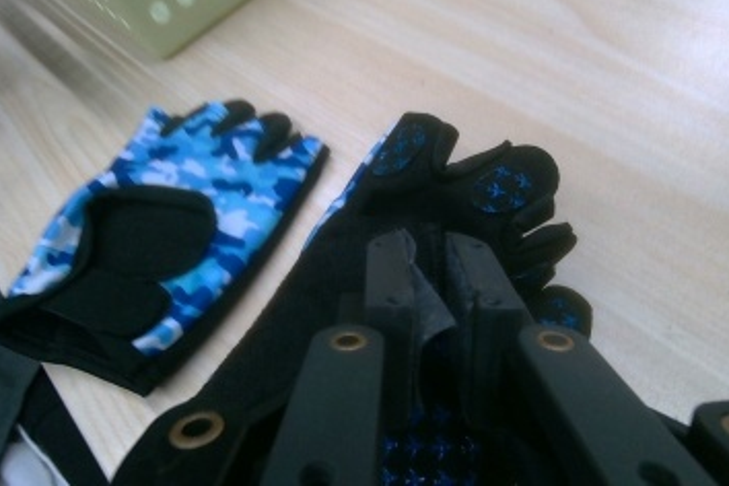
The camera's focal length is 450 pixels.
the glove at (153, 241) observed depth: 161 mm
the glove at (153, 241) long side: 117 mm
